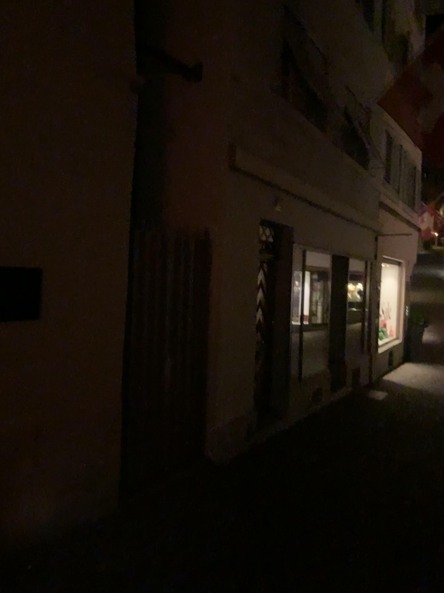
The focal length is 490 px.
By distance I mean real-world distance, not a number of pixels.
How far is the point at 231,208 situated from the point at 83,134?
1.88 m

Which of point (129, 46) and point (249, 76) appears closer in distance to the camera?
point (129, 46)

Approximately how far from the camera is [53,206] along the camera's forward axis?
2.95 metres

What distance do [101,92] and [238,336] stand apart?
8.60 feet

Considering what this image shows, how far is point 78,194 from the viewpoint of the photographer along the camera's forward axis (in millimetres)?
3117

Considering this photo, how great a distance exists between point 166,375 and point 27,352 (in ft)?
4.88

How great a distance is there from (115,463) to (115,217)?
5.73ft

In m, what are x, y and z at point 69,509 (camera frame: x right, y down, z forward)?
(-0.98, 1.42, 3.20)

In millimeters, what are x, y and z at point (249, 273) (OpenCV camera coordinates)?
(289, -168, 4980)

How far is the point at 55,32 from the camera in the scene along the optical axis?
287cm

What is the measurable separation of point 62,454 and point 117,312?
0.99 metres

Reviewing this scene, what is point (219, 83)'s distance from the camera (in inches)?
183

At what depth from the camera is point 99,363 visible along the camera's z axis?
338cm

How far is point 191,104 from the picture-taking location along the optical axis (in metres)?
4.70

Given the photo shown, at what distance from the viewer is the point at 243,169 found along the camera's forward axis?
4.72m

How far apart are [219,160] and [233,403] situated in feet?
7.77

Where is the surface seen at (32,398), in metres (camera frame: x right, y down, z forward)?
(-1.12, 0.64, 2.93)

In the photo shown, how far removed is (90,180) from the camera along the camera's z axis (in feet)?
10.5

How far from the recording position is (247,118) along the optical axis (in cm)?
471
